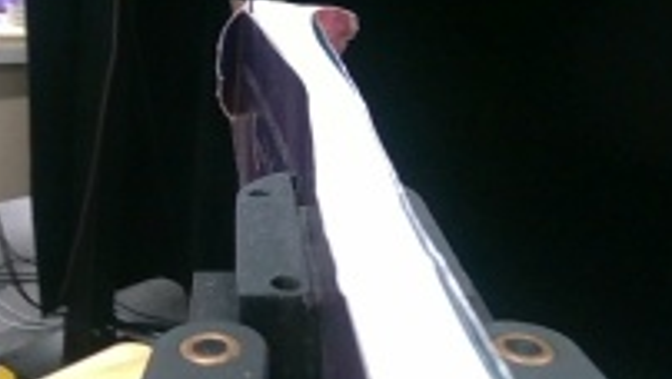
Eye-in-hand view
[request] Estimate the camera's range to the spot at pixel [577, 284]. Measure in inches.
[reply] 45.1 inches
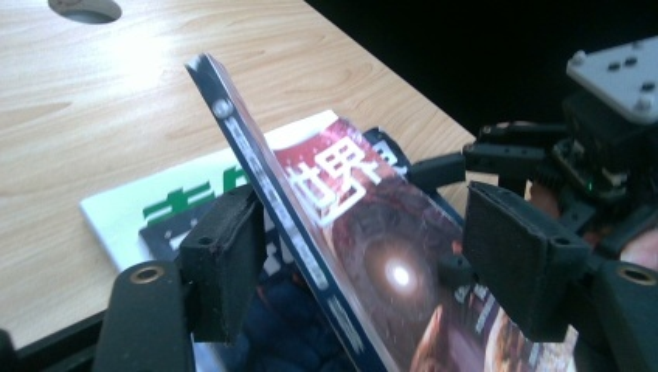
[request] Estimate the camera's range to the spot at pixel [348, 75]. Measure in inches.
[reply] 14.4 inches
